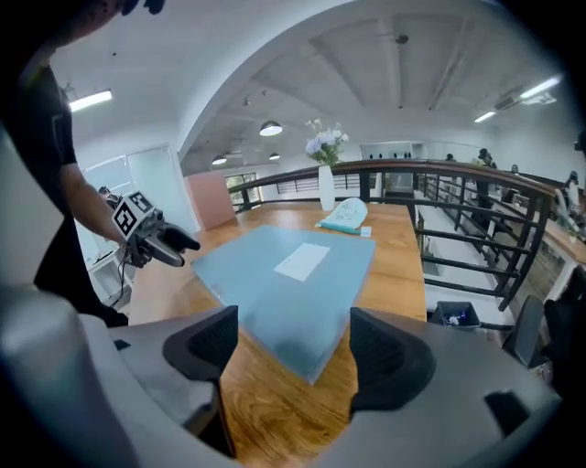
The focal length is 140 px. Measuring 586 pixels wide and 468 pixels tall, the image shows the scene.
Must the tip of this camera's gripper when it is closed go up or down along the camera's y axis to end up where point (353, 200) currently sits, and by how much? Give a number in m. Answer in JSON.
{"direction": "up", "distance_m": 0.202}

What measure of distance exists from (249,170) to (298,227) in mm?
7406

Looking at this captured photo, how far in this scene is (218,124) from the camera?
11.083 ft

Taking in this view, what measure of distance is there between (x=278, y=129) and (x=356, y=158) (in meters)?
4.77

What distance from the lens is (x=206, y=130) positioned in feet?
11.20

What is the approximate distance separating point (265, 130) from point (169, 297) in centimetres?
342.8

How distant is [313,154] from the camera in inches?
20.25

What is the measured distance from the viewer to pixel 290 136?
5812 millimetres

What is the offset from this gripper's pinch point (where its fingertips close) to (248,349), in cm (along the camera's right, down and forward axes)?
(-5.0, 8.9, 4.0)

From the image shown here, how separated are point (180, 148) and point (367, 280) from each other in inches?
138.83

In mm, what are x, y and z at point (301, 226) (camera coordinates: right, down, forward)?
(35, -53, 522)

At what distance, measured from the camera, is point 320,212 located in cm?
64.3

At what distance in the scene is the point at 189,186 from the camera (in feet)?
1.97

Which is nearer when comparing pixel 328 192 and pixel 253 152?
pixel 328 192

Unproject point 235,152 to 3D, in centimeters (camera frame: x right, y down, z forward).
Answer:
(-231.0, -358.9, 484.8)

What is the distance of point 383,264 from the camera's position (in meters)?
0.25

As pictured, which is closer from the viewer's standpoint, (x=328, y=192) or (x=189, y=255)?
(x=189, y=255)

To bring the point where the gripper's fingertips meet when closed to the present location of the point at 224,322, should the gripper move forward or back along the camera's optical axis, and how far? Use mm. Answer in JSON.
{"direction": "back", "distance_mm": 35}

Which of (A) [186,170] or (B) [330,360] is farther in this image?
(A) [186,170]

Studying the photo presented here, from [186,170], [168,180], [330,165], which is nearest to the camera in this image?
[330,165]

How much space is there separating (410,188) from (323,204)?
769.3cm

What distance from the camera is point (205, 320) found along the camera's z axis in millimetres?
60

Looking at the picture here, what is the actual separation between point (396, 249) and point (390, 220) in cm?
21.3

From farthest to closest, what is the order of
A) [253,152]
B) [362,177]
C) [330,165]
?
[253,152]
[362,177]
[330,165]

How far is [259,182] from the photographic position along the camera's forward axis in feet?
4.12

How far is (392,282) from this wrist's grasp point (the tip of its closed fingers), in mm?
200

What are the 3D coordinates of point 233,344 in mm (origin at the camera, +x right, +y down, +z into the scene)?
(-39, 69, 75)
